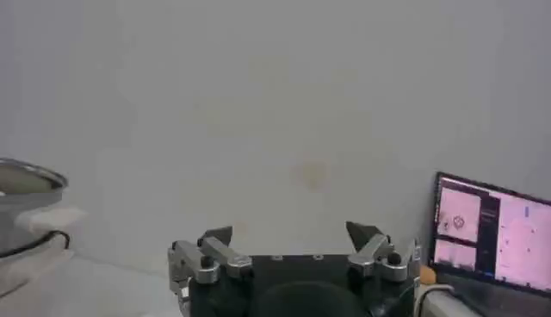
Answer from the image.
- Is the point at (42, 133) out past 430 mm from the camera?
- Yes.
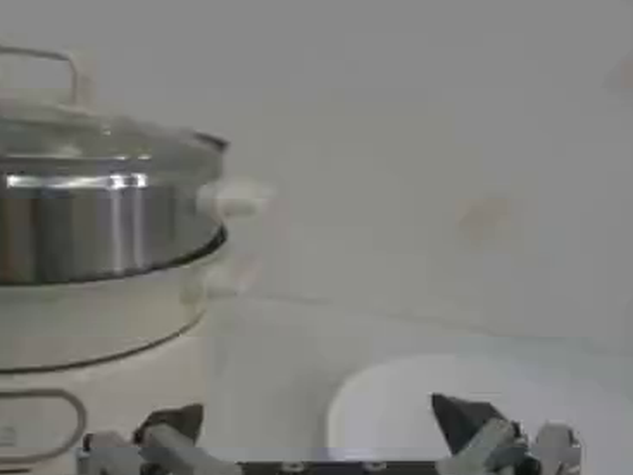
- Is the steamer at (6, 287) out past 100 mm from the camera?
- Yes.
